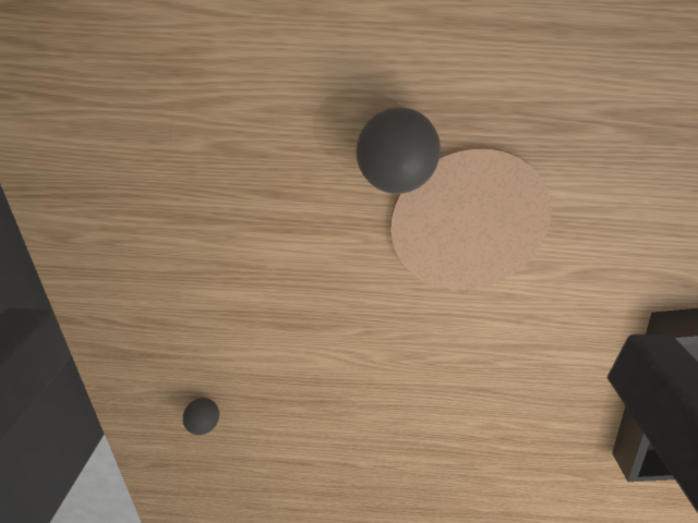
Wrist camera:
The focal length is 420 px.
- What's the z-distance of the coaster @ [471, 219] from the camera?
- The camera is 23.2 cm from the coaster @ [471, 219].
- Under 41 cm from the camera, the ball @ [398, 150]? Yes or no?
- Yes
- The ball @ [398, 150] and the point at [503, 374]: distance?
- My estimate is 19.8 cm.
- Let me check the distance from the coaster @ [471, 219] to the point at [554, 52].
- Best guess: 8.7 cm.
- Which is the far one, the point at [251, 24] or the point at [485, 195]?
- The point at [485, 195] is farther.
